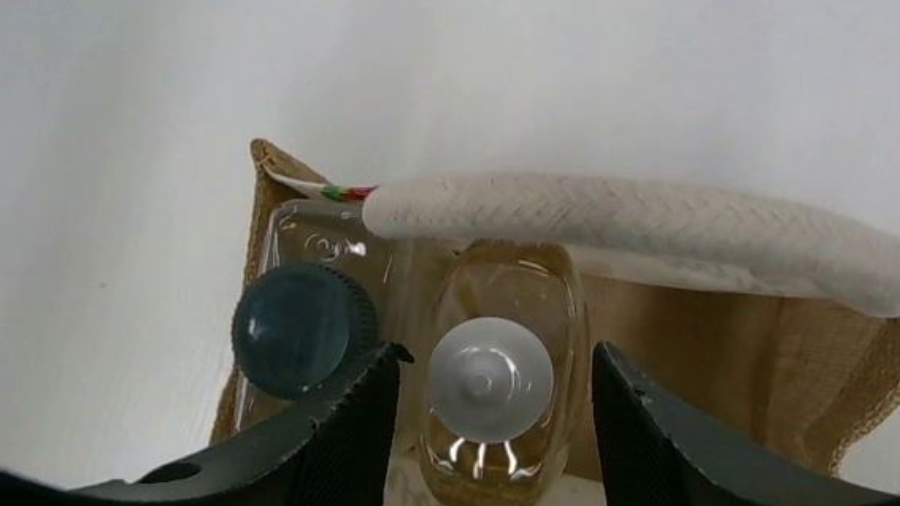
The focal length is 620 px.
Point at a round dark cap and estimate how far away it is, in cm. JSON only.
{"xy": [305, 319], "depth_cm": 15.5}
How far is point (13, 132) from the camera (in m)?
0.367
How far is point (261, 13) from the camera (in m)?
0.365
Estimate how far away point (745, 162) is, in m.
0.332
